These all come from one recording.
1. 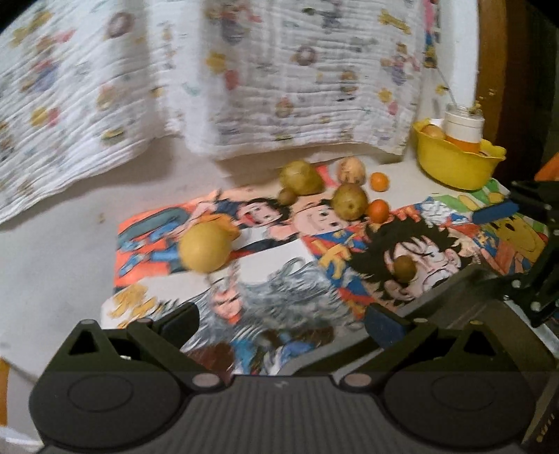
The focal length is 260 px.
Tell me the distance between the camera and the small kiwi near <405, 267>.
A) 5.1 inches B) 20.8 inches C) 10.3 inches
C)
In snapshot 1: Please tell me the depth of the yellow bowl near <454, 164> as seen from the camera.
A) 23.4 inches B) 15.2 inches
B)
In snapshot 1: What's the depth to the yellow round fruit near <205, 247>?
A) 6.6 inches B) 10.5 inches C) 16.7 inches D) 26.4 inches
B)
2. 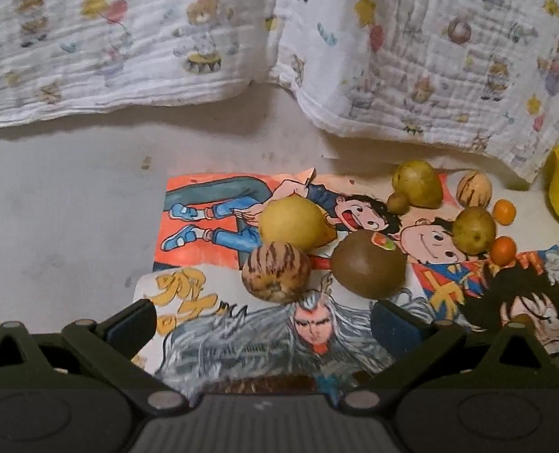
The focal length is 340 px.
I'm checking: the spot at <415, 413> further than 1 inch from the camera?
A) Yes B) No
A)
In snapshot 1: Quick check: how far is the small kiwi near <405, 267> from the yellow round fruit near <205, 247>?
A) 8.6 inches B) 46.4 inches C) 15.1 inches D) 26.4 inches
A)
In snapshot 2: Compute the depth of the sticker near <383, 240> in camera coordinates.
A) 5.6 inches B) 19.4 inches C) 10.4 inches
C)
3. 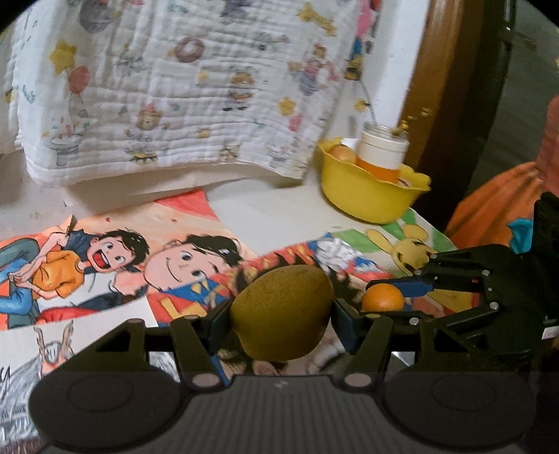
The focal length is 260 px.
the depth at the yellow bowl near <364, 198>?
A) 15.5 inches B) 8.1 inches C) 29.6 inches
A)
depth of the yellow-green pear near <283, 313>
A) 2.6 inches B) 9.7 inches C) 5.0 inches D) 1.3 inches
C)
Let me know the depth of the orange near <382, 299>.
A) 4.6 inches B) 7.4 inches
B)
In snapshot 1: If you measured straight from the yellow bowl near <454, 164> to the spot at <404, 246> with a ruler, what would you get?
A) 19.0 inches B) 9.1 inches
B)
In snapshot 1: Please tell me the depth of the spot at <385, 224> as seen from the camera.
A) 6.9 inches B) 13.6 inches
B)
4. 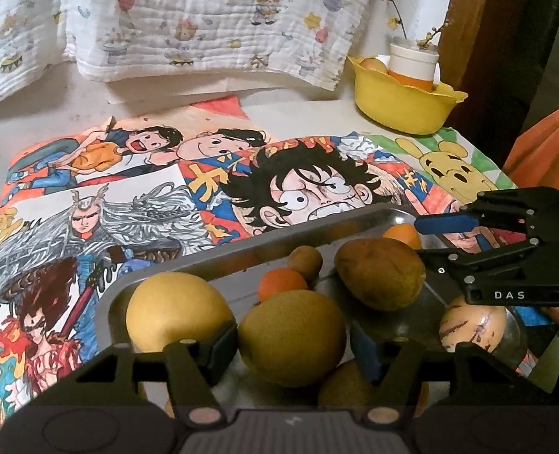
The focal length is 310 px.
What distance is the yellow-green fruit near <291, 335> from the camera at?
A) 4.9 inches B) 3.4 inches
A)
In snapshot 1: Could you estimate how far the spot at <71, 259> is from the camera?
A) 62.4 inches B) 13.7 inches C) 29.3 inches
B)
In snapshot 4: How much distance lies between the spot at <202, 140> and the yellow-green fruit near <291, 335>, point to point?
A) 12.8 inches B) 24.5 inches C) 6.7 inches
A)
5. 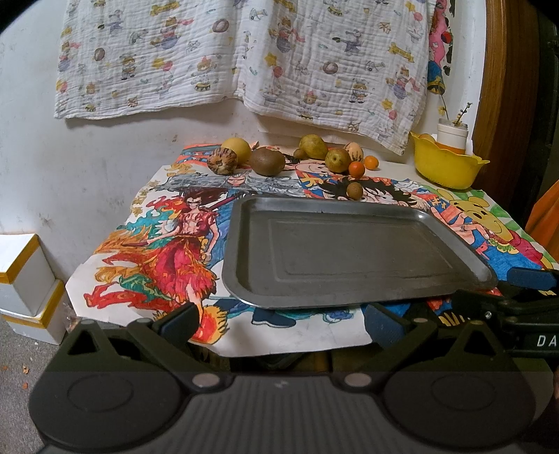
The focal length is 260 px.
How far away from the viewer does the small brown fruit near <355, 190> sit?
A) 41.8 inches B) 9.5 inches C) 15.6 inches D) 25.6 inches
C)
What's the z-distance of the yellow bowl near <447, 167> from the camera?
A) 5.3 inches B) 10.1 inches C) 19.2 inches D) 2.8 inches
C)
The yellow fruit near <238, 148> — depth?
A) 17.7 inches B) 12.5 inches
A)
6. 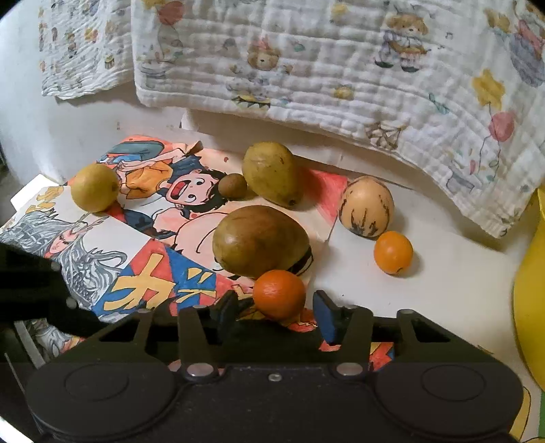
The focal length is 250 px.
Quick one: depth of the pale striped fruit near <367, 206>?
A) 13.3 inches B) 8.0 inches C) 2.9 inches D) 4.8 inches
B)
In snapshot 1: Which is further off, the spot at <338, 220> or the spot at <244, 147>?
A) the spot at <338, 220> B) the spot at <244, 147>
A)
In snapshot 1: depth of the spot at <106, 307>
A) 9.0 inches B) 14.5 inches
A)
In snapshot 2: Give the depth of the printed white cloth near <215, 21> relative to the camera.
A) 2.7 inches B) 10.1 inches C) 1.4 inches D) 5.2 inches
B)
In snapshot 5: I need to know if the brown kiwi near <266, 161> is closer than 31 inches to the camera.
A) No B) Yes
B)
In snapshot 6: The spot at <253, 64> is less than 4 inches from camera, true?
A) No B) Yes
A)
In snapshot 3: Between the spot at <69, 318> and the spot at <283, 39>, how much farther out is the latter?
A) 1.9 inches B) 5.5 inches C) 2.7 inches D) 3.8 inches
D)
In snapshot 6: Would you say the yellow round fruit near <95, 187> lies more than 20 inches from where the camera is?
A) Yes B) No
B)
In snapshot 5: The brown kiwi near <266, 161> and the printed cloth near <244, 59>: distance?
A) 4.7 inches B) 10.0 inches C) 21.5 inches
B)
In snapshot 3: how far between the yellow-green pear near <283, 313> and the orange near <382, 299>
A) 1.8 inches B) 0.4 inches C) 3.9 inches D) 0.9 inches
C)
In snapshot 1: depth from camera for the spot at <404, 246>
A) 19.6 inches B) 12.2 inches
B)
